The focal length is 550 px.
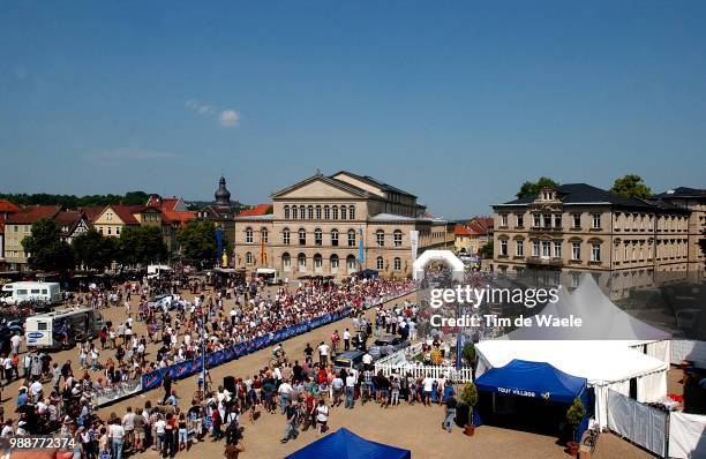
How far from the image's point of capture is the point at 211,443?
15430 millimetres

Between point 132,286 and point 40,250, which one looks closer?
point 132,286

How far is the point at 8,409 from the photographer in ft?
59.8

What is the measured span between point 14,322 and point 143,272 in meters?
32.4

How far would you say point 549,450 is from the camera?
1441cm

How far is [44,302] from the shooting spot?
129ft

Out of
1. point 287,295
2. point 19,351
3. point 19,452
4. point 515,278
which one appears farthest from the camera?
point 287,295

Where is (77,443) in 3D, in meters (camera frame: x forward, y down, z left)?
(12.98, 5.03, 6.47)

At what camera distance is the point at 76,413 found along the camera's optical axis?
15.9 m

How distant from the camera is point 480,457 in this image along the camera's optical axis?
14.0 meters

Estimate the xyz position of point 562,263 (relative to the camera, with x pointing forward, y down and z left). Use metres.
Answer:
(48.59, 3.00, -18.44)

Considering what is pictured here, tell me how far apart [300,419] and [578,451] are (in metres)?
7.87

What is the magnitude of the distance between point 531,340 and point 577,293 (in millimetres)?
3547

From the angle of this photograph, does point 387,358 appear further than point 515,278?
No

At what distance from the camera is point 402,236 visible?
61.7m

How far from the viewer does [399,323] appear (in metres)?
29.6

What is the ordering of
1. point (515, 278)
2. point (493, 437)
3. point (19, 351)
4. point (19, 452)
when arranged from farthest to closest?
point (515, 278), point (19, 351), point (493, 437), point (19, 452)

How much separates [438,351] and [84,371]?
1441 cm

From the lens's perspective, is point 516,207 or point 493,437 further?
point 516,207

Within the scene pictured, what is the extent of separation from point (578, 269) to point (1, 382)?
42.3m

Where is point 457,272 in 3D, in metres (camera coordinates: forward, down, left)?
(36.66, 2.87, -6.93)

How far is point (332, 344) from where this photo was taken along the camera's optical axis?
2678cm

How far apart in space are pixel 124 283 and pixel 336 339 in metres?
35.1
